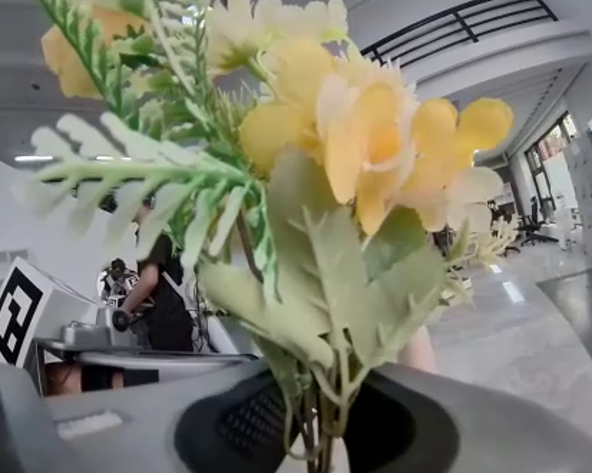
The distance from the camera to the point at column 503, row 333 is 297 millimeters.
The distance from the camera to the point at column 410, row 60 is 2243 millimeters.
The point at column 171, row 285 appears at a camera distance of 1112 millimeters.
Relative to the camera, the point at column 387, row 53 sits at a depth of 2423 millimeters.
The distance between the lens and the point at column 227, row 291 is 74 millimeters.
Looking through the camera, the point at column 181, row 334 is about 1141 millimeters away.
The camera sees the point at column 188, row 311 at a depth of 1177 millimeters.
